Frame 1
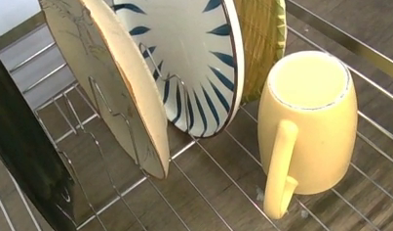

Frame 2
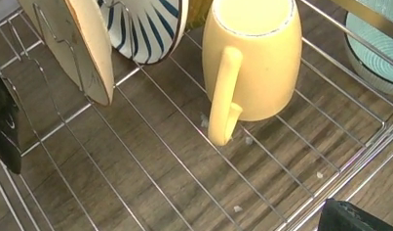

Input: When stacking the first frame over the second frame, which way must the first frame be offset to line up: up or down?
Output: up
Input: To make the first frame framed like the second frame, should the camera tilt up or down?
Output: down
